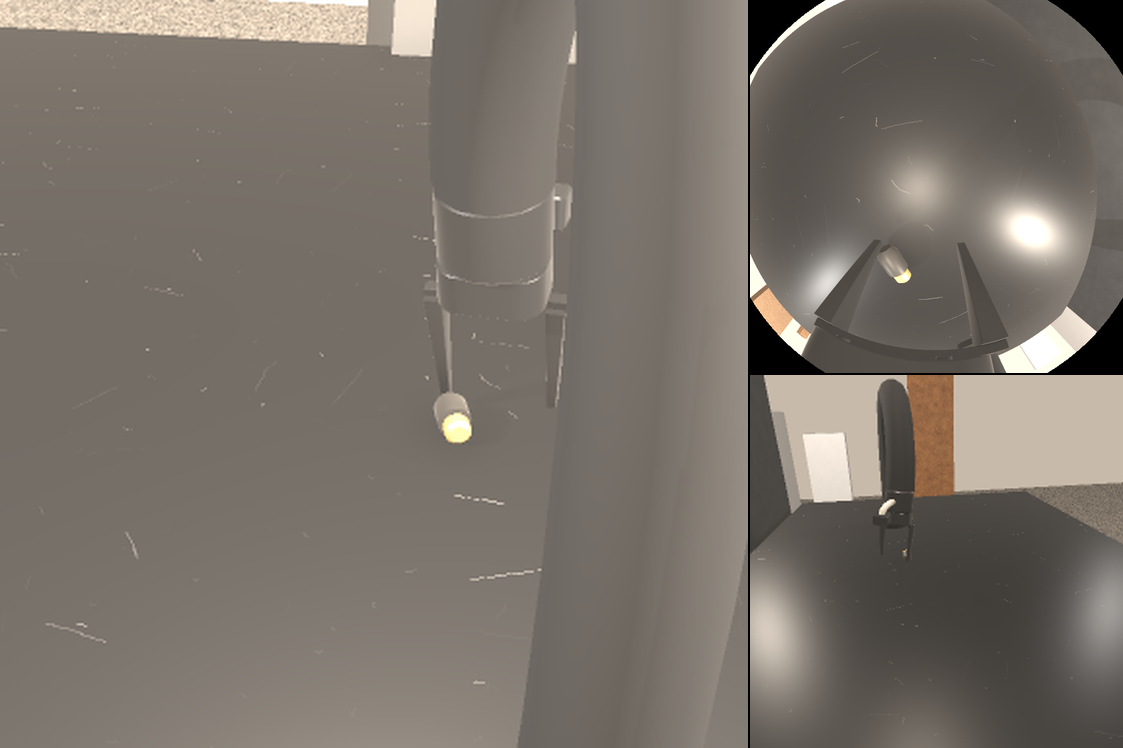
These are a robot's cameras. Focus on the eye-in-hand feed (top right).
Seen from the camera, the spot at (1022, 75) lies at a depth of 0.125 m.
Judging by eye, the spot at (985, 200) is 0.128 m from the camera.
Along the camera's viewing axis, the plug at (894, 264) is 0.102 m out.
Taking depth into account, the plug at (894, 264) and the spot at (964, 189) are 0.094 m apart.
The spot at (964, 189) sits 0.125 m from the camera.
The actual distance between the spot at (937, 75) and the spot at (808, 158) is close to 0.176 m.
Going straight from the spot at (842, 74) to the spot at (942, 271) covers 0.272 m.
